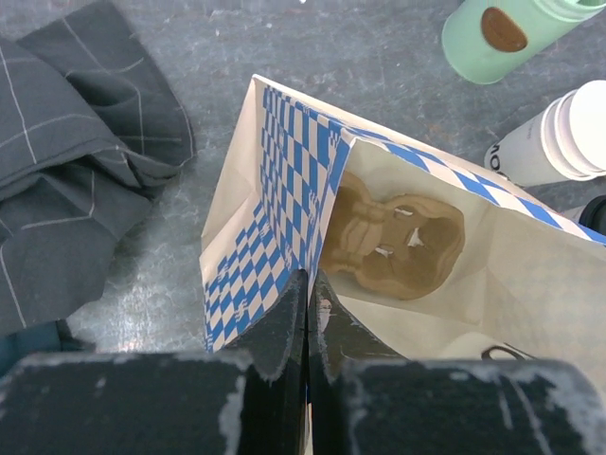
- camera-to-point column 325, row 50 distance: 478 mm
- point column 327, row 324 z distance from camera: 93 mm
- point column 60, row 124 depth from viewpoint: 305 mm
- point column 9, row 280 distance to camera: 295 mm
- point column 427, row 115 camera depth: 498 mm
- measured depth of point column 197, row 273: 418 mm
- distance point column 60, row 124 to point column 327, row 324: 298 mm
- point column 500, row 138 depth (from camera): 517 mm
